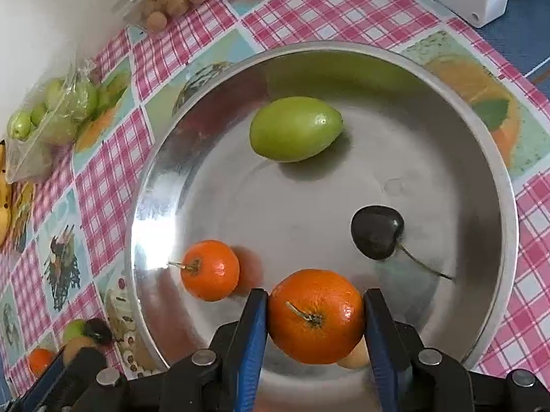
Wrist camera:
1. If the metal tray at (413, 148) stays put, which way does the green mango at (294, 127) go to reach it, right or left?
Right
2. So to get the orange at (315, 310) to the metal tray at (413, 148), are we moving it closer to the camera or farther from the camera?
Farther
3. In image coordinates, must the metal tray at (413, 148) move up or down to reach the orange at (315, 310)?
Down
